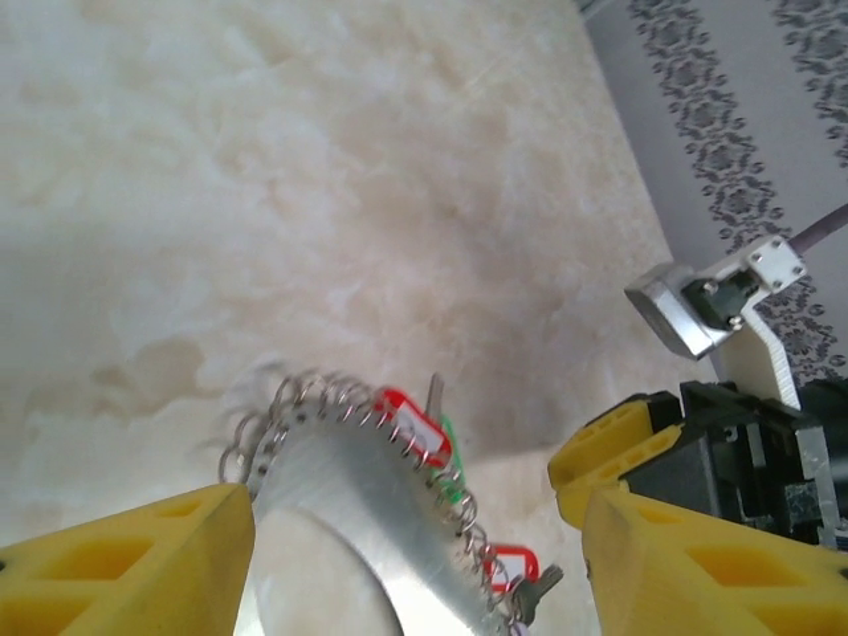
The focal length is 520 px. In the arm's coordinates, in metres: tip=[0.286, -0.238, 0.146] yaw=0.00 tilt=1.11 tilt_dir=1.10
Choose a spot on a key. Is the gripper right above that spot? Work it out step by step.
Key: pixel (528, 592)
Spot straight below the gripper: (165, 545)
Offset right in the picture ≈ 0.194 m
Offset up in the picture ≈ -0.015 m
Picture right, in the arm's axes = (cos(yaw), sin(yaw)) = (cos(0.00), sin(0.00)) = (1.000, 0.000)
Picture up, in the arm's axes = (-sin(yaw), cos(yaw)) = (0.000, 1.000)
Move = offset right * picture right + offset up * picture up = 0.194 * (1.000, 0.000) + (-0.015) * (0.000, 1.000) = (0.194, -0.015) m
Target = tip + move = (0.286, -0.238) + (0.194, -0.015) = (0.480, -0.253) m
Length of the move = sqrt(0.194^2 + (-0.015)^2) = 0.195 m
Lined up (within 0.02 m)? 0.195 >= 0.02, so no
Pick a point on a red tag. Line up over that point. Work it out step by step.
Red tag: pixel (431, 440)
Spot straight below the gripper: (165, 545)
Offset right in the picture ≈ 0.121 m
Offset up in the picture ≈ 0.057 m
Picture right, in the arm's axes = (cos(yaw), sin(yaw)) = (cos(0.00), sin(0.00)) = (1.000, 0.000)
Picture up, in the arm's axes = (-sin(yaw), cos(yaw)) = (0.000, 1.000)
Move = offset right * picture right + offset up * picture up = 0.121 * (1.000, 0.000) + 0.057 * (0.000, 1.000) = (0.121, 0.057) m
Target = tip + move = (0.286, -0.238) + (0.121, 0.057) = (0.407, -0.181) m
Length of the move = sqrt(0.121^2 + 0.057^2) = 0.134 m
Already lined up (within 0.02 m)? 0.134 >= 0.02, so no
